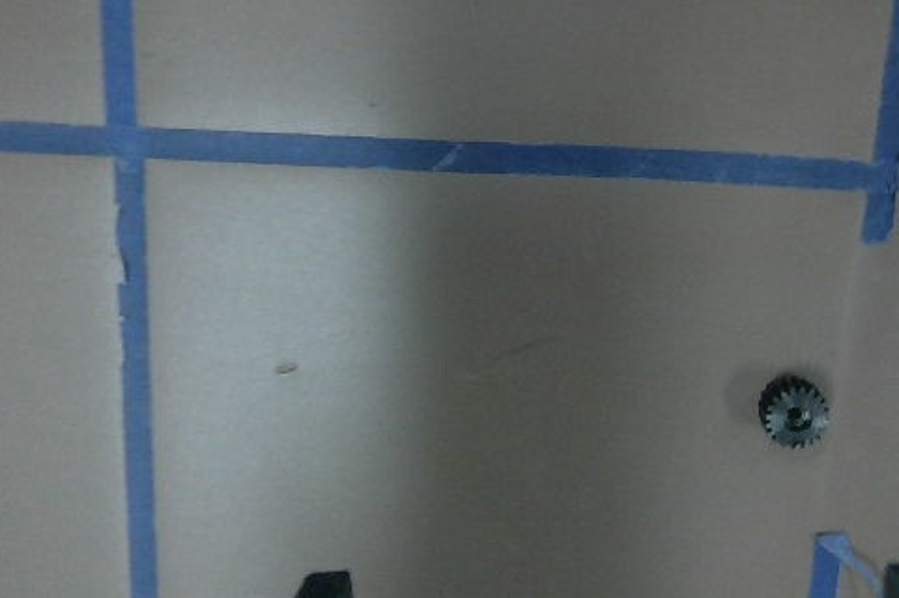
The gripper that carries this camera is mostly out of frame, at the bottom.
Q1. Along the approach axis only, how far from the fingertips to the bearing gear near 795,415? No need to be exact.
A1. Approx. 0.13 meters

